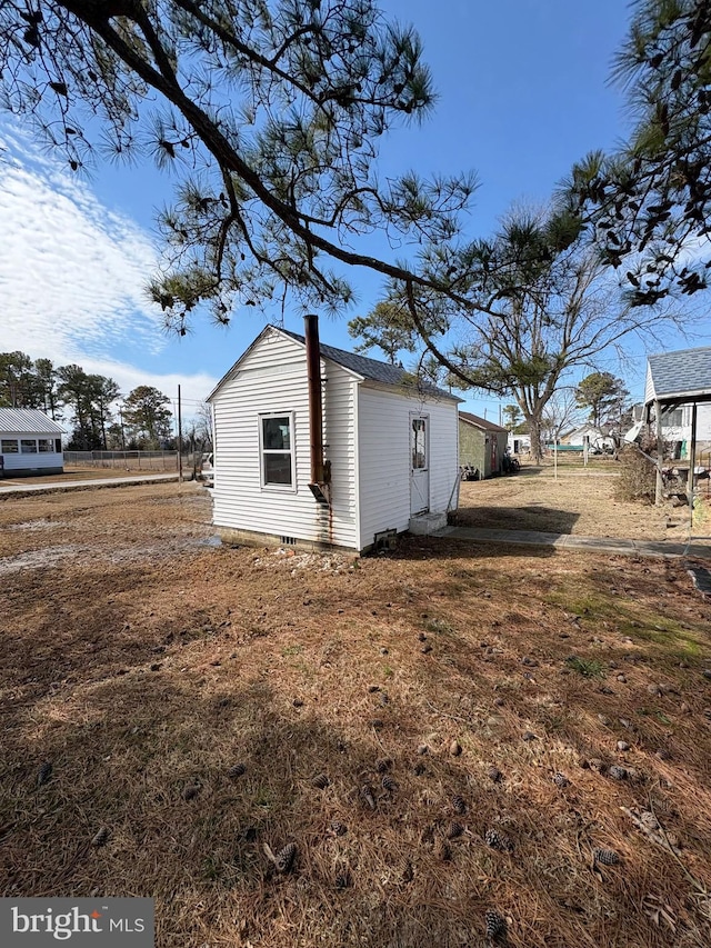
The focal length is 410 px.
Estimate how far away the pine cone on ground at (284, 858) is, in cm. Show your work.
Edges: (289, 843), (283, 873)
Physical size ≈ 12.6 cm
Apparent size = √((289 - 283)² + (873 - 843)²) = 31 px
Distance from the camera = focal length · physical size / apparent size = 410 · 12.6 / 31 = 166.6 cm
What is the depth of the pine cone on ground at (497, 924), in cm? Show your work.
Edges: (495, 910), (497, 942)
Physical size ≈ 10.9 cm
Apparent size = √((497 - 495)² + (942 - 910)²) = 32 px
Distance from the camera = focal length · physical size / apparent size = 410 · 10.9 / 32 = 139.7 cm
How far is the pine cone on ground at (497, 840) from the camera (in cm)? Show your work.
Edges: (484, 834), (513, 848)
Physical size ≈ 13.3 cm
Apparent size = √((513 - 484)² + (848 - 834)²) = 32 px
Distance from the camera = focal length · physical size / apparent size = 410 · 13.3 / 32 = 170.4 cm
